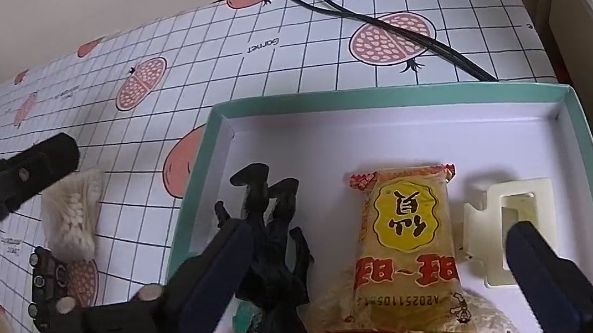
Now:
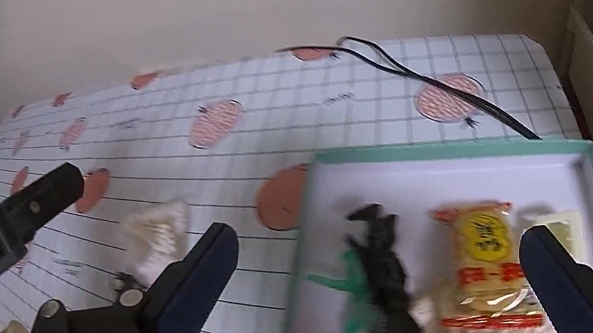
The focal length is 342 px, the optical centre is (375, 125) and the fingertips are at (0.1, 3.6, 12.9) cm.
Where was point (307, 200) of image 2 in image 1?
[197, 160]
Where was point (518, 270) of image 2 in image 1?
[448, 267]
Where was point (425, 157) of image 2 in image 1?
[349, 106]
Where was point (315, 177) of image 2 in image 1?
[211, 133]
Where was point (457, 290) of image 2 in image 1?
[353, 291]
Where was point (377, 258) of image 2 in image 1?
[264, 235]
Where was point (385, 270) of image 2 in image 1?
[271, 252]
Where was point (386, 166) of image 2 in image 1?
[299, 118]
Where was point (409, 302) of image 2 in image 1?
[303, 298]
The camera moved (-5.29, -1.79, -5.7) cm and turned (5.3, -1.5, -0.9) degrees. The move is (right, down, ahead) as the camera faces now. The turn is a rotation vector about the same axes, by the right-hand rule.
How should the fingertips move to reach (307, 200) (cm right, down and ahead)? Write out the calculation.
Same point in image 1: (197, 160)
Lens distortion: too large to triangulate
Estimated depth: about 25.0 cm
Right of the camera: about -5.2 cm
Down from the camera: about 5.7 cm
Offset = (right, down, depth) - fingertips = (-5.2, 5.7, 25.0) - (0.1, 3.6, 12.9) = (-5.3, 2.1, 12.1) cm
Between the fingers? no
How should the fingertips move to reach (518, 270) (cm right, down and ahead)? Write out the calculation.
Same point in image 1: (448, 267)
Lens distortion: too large to triangulate
Estimated depth: about 17.1 cm
Right of the camera: about 8.2 cm
Down from the camera: about 8.3 cm
Offset = (right, down, depth) - fingertips = (8.2, 8.3, 17.1) - (0.1, 3.6, 12.9) = (8.1, 4.7, 4.2) cm
Between the fingers? no
